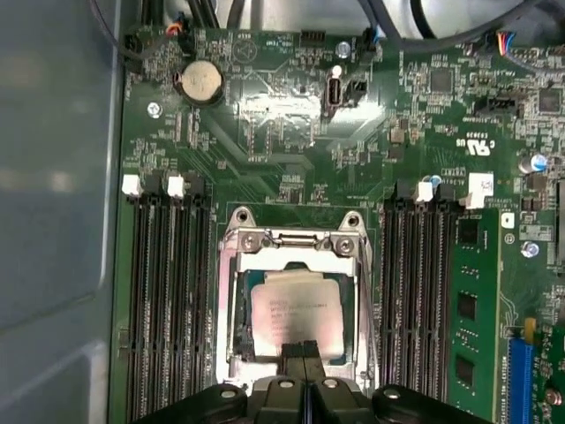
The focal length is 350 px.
Need depth of the cpu cover at pixel (229, 300) from the camera. Give it in centimeters.
about 17.2 cm
Guess how far the spot at pixel (415, 63) is from the lens. Give it in centimeters.
about 18.1 cm
Camera-to-spot at pixel (498, 94) range? Give it in centimeters.
about 18.0 cm
How far does the spot at pixel (175, 153) lie from the point of view of this shot? Give it in centimeters.
about 17.6 cm
Tell me the distance between the cpu cover at pixel (229, 300) and the spot at pixel (99, 189). Give it in centimeters.
about 8.0 cm
Range to the spot at pixel (99, 189)? Give it in centimeters.
about 16.1 cm
How far is the spot at pixel (94, 296) from where the picture was taken? Give it in centimeters.
about 15.9 cm
What's the distance from my viewpoint to the spot at pixel (197, 182)? Give it in centimeters.
about 15.9 cm
